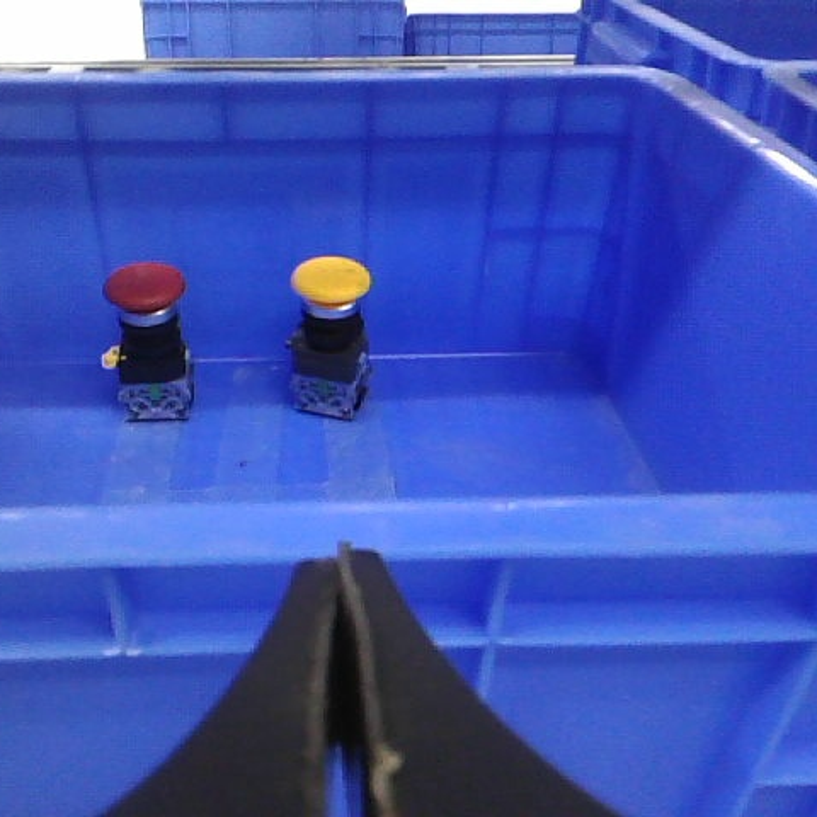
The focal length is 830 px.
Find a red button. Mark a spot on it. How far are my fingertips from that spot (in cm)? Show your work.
Where the fingertips would meet: at (340, 617), depth: about 11.7 cm
Red button: at (145, 286), depth: about 38.7 cm
Forward = object depth - fingertip depth = 38.7 - 11.7 = 27.0 cm
Right of the fingertips: about -8.9 cm
Down from the fingertips: about -8.0 cm
Distance = sqrt(forward^2 + right^2 + down^2) = sqrt(27.0^2 + (-8.9)^2 + (-8.0)^2) = 29.5 cm
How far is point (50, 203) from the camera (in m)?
0.410
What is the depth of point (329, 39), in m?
1.189
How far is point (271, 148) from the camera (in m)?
0.400
